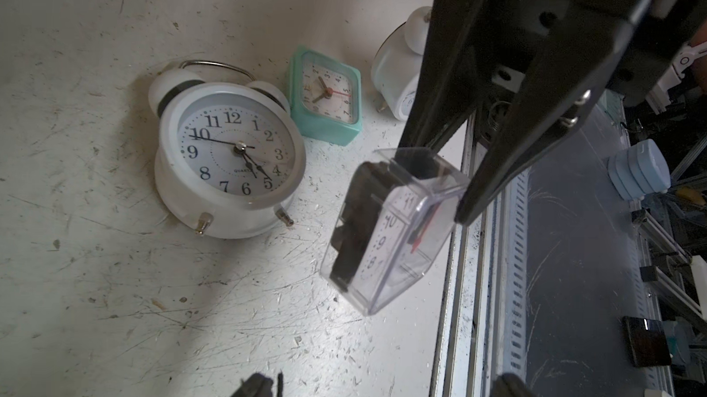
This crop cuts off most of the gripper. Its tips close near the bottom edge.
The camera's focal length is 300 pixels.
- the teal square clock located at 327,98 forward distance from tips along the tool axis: 204 mm
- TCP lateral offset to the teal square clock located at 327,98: 47 mm to the left
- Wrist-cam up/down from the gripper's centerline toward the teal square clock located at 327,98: Up
